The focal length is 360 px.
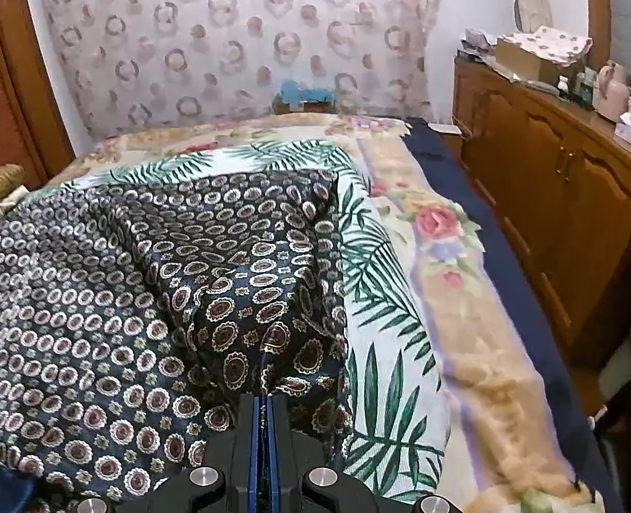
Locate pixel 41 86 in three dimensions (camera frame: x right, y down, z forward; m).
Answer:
(-1.504, -1.089, 1.535)

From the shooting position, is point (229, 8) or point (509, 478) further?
point (229, 8)

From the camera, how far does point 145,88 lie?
72.63 inches

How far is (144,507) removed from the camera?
0.187 ft

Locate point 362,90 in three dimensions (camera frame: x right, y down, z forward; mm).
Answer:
(281, -926, 1903)

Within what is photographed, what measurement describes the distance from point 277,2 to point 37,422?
206.9 cm

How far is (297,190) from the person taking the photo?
314 mm

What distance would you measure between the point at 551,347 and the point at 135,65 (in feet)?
7.41

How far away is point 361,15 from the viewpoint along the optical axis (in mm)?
1649

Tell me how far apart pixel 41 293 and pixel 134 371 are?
0.472ft

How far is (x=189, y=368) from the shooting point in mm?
190

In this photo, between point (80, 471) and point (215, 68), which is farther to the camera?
point (215, 68)

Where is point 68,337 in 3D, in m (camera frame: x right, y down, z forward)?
(-0.172, 0.051, 0.212)

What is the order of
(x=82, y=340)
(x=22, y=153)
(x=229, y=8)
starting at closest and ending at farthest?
(x=82, y=340)
(x=22, y=153)
(x=229, y=8)

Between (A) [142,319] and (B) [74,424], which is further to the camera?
(A) [142,319]

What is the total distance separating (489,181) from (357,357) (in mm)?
1732

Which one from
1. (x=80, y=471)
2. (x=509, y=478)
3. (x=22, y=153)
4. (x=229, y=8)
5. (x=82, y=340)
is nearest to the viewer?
(x=80, y=471)

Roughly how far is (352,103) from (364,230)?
186.0cm

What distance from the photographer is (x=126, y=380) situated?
0.19m

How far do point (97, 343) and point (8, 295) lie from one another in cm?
14.4

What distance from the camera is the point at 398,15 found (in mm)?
1631

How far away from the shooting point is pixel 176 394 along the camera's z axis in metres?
0.18

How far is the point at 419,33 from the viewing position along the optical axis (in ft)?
5.53
